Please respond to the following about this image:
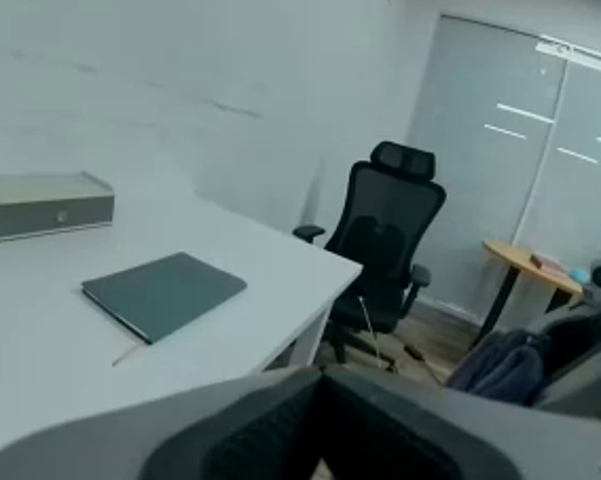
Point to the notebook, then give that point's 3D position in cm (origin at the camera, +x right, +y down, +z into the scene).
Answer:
(161,294), at (-19.3, 7.9, 42.8)

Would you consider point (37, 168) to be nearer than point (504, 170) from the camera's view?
Yes

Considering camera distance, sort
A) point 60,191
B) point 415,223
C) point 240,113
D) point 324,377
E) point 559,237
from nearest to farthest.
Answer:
point 324,377 → point 60,191 → point 240,113 → point 415,223 → point 559,237

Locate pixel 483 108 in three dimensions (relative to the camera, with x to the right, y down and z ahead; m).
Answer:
(1.408, -0.997, 2.107)

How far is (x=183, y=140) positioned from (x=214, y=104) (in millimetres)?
152

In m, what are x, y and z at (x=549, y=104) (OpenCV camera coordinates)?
(1.884, -1.001, 1.892)

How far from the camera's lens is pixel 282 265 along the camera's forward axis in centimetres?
66.0

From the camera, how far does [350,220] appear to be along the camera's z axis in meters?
1.631

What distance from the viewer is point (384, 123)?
241.6 cm

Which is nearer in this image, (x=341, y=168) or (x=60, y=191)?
(x=60, y=191)

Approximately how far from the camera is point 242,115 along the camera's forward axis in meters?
1.009

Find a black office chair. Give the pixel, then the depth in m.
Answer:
(379,235), 1.561 m

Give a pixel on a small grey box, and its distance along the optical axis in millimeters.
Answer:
[45, 204], 464 millimeters

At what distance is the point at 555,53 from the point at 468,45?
698 millimetres

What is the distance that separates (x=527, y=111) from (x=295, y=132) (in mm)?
1920

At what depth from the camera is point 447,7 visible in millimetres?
2006

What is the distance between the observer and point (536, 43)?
1.822m

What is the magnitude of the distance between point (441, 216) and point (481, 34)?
150.8cm

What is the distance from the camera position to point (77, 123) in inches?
22.09

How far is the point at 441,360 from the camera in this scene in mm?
1782
